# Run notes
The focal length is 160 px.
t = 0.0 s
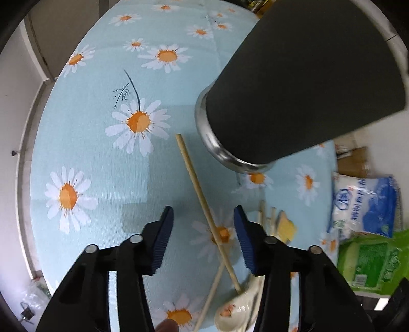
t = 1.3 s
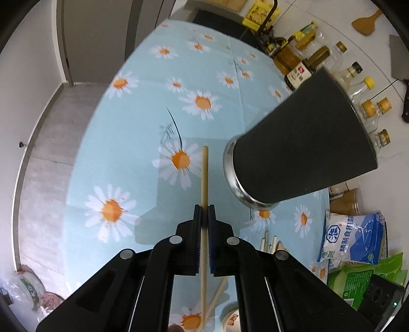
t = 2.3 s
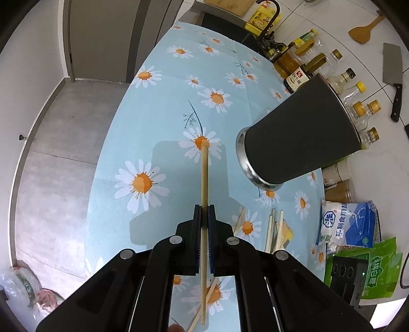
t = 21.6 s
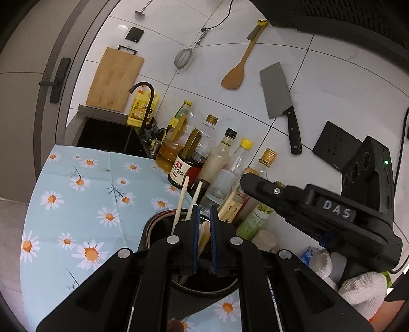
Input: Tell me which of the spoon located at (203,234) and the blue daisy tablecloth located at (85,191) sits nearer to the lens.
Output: the spoon
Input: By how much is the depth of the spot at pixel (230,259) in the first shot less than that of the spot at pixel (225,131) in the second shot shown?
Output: 90 millimetres
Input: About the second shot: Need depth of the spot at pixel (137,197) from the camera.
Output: around 162 millimetres
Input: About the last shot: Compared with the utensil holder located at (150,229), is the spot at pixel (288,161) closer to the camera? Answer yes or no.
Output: no
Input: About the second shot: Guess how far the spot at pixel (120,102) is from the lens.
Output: around 189 millimetres
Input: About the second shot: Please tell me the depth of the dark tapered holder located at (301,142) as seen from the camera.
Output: around 129 millimetres
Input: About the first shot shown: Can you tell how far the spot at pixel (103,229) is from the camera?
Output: around 117 millimetres
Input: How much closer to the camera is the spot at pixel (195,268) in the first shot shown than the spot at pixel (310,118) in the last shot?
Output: 182 millimetres
